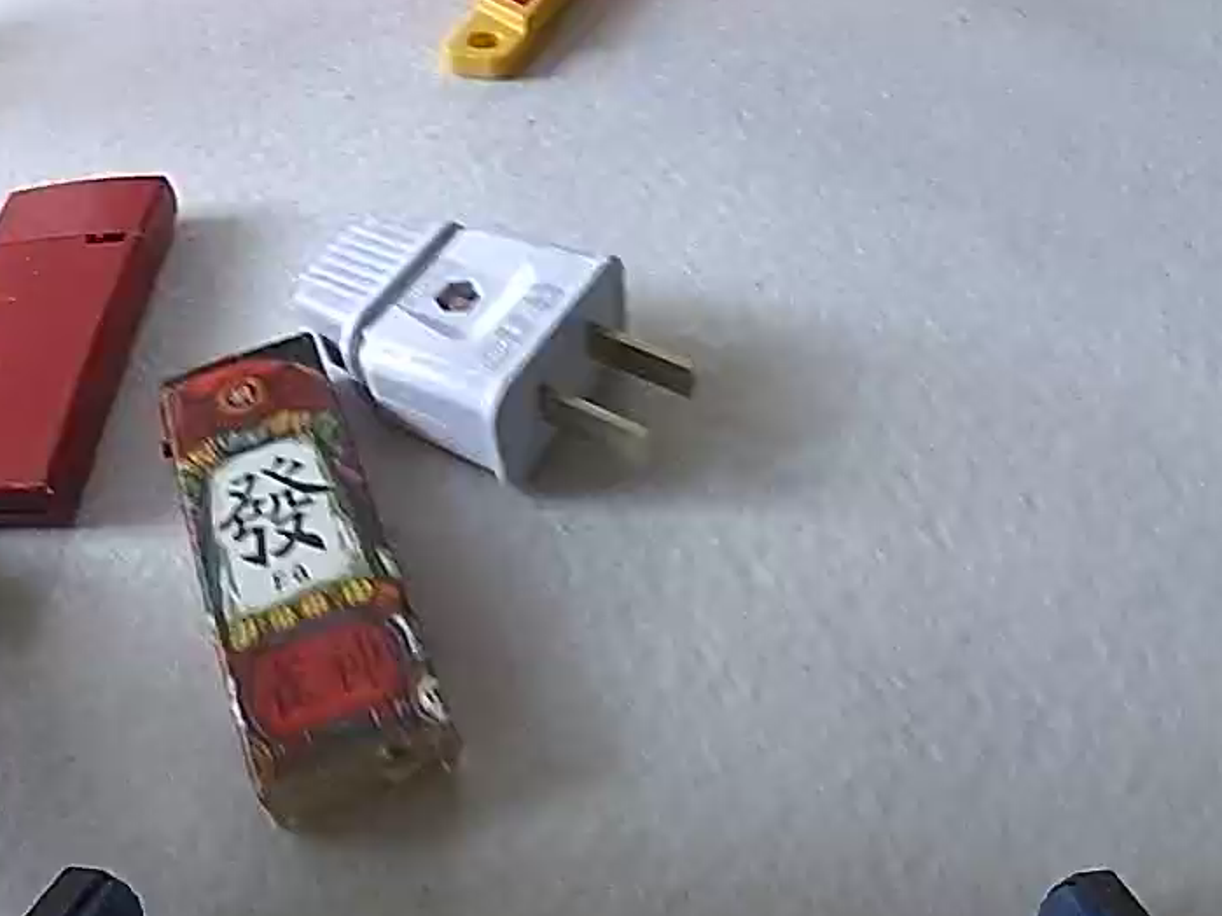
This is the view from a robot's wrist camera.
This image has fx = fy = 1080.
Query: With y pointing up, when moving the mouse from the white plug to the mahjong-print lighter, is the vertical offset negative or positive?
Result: Negative
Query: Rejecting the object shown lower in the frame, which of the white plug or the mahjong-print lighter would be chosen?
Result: The white plug
